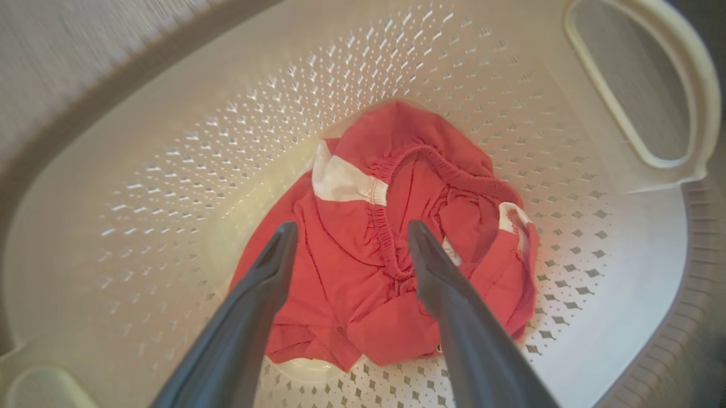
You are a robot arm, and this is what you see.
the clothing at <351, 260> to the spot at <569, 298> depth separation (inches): 2
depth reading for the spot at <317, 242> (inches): 9
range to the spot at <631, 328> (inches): 5
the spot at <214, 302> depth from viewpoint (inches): 8
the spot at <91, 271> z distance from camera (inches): 5
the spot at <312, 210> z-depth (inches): 9
